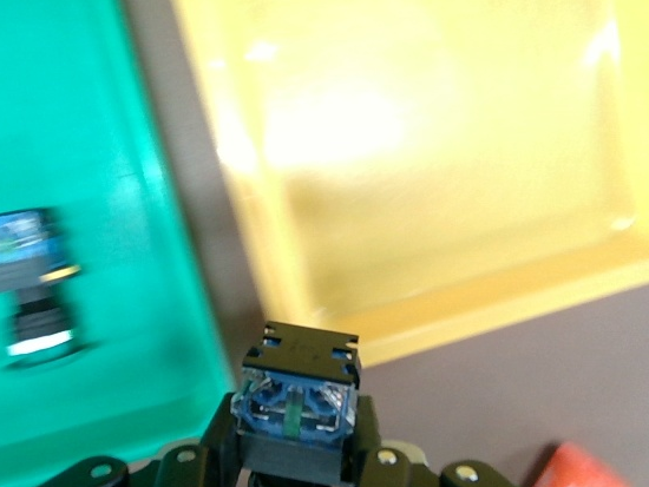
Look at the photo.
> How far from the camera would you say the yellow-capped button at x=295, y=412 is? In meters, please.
Approx. 0.133 m
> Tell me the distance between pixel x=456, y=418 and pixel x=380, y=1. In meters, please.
Approx. 0.261 m
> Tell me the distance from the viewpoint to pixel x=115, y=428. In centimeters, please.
Approx. 27.1 cm
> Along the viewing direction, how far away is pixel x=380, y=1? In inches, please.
Approx. 10.1 in
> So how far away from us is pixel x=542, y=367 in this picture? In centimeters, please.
Approx. 30.0 cm
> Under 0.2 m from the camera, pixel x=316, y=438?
Yes
